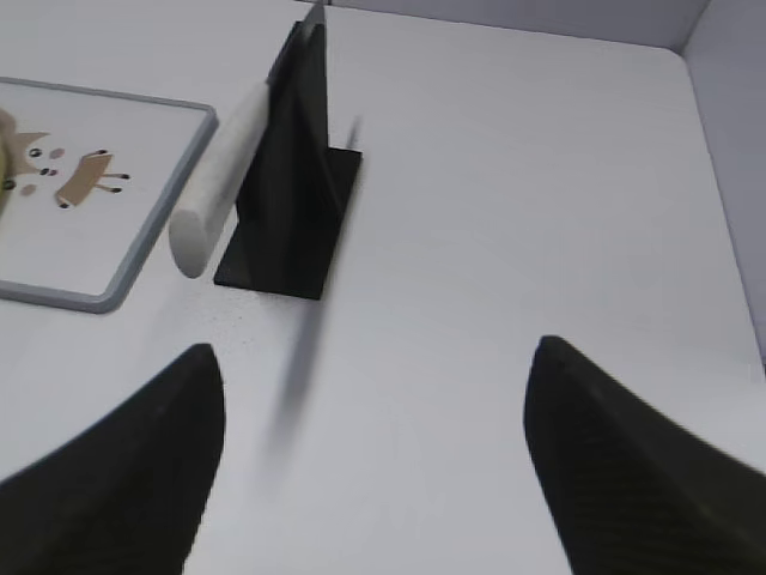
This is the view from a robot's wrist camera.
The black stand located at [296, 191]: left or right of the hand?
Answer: Left.
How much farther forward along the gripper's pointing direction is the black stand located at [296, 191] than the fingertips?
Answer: 296 mm.
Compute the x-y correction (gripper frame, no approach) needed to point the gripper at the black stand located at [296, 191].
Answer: Left 53 mm, then down 49 mm.
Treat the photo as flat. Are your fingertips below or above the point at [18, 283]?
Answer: Below.
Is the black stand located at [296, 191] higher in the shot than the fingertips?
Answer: Yes.
